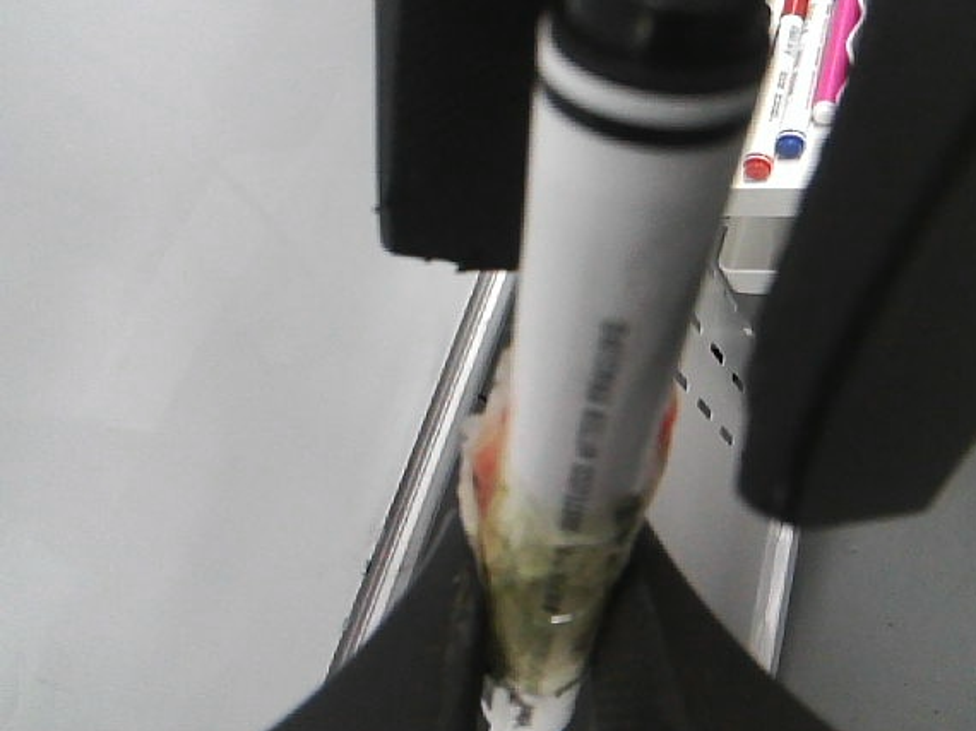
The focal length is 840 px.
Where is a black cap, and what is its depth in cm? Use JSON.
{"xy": [656, 23], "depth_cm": 5.2}
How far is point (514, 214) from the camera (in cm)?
10.9
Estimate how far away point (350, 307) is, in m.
0.264
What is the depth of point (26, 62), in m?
0.185
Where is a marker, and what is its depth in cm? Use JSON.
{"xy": [766, 136], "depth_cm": 48.7}
